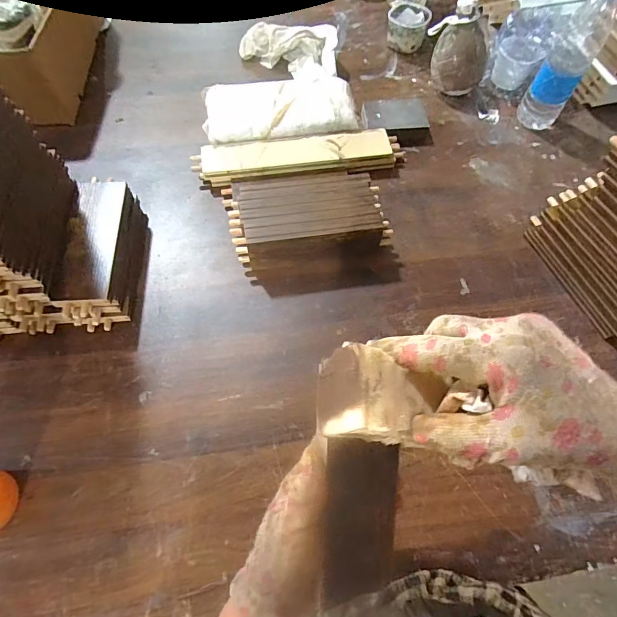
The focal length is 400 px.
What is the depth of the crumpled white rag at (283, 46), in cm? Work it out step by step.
Edge pixels: (238, 48), (336, 51)
True size ≈ 17.3 cm
Apparent size = √((336 − 238)² + (51 − 48)²) = 98 px
Distance from the camera = focal length × true size ÷ apparent size = 400 × 17.3 ÷ 98 = 70.6 cm
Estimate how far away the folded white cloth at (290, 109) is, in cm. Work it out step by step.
Edge pixels: (203, 124), (356, 112)
True size ≈ 24.4 cm
Apparent size = √((356 − 203)² + (124 − 112)²) = 153 px
Distance from the camera = focal length × true size ÷ apparent size = 400 × 24.4 ÷ 153 = 63.8 cm
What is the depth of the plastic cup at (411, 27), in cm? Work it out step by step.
Edge pixels: (409, 1), (409, 54)
True size ≈ 9.6 cm
Apparent size = 54 − 1 = 53 px
Distance from the camera = focal length × true size ÷ apparent size = 400 × 9.6 ÷ 53 = 72.5 cm
